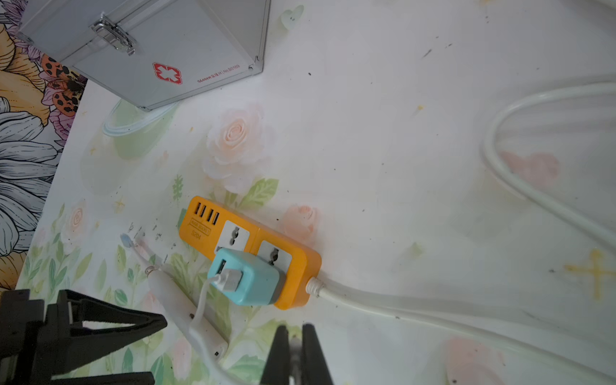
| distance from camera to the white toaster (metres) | No white toaster visible. |
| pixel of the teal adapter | (250,278) |
